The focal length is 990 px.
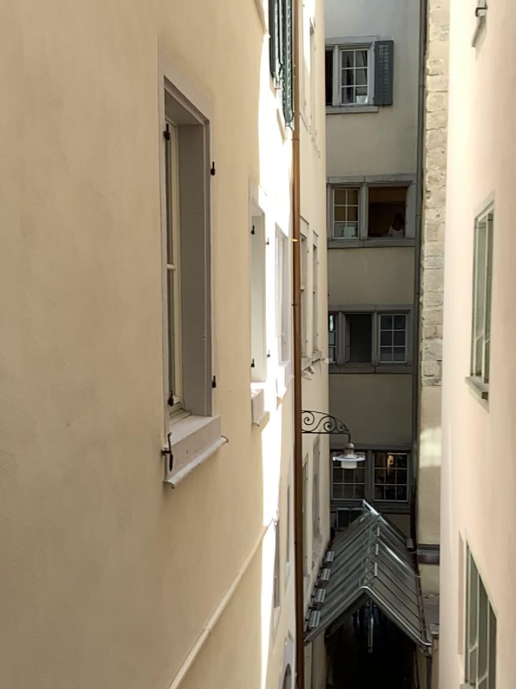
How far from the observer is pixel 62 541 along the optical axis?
9.25 feet

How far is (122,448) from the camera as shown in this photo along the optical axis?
3527mm

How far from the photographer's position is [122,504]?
11.6ft

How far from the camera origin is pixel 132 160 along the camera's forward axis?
3.71 meters

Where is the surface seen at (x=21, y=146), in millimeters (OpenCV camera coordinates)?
(-596, -494, 2521)

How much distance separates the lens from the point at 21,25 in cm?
253

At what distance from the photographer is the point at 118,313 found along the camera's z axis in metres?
3.45

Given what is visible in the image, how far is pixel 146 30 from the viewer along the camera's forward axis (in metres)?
3.91

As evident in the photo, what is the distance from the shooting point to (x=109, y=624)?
130 inches

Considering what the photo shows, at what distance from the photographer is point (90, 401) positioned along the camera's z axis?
10.2ft
